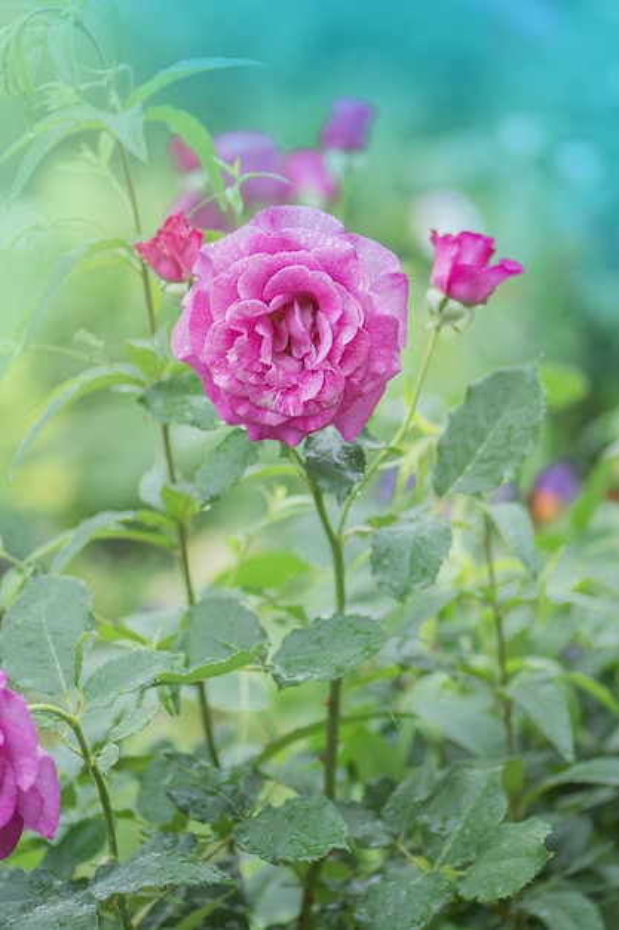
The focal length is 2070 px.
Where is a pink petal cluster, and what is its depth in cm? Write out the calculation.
Location: (294, 326)
Endpoints: (261, 439), (324, 213)
Apparent span = √((324 - 261)² + (439 - 213)²) = 235 px
Physical span ≈ 8.5 cm
Distance = focal length × physical span / apparent span = 2070 × 8.5 / 235 = 74.9 cm
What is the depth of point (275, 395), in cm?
75.3
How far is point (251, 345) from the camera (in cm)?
75.2
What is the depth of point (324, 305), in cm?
75.0
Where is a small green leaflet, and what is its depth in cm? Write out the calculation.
Location: (156, 869)
Endpoints: (92, 878), (224, 872)
Apparent span = √((224 - 92)² + (878 - 872)²) = 132 px
Physical span ≈ 4.8 cm
Distance = focal length × physical span / apparent span = 2070 × 4.8 / 132 = 75.3 cm
